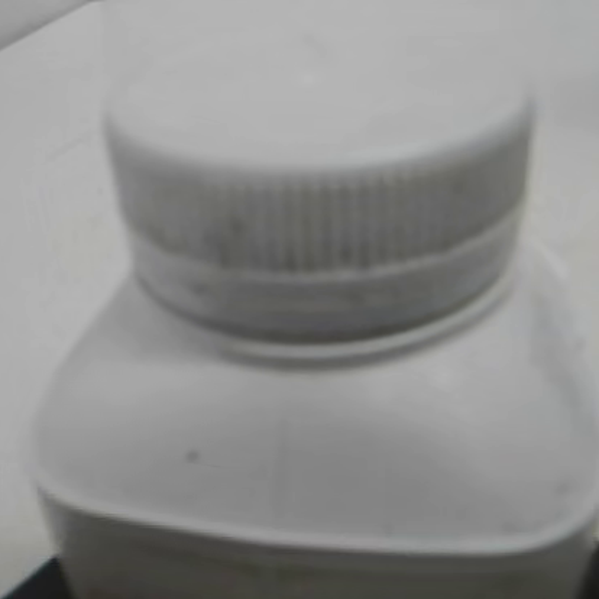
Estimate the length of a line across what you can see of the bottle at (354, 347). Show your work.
True size ≈ 15.6 cm
Opposite edges: (75, 347), (579, 347)
Size in pixels = 579 - 75 = 504 px
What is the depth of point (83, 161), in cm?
35.3
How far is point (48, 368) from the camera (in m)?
0.23
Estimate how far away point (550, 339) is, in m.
0.22
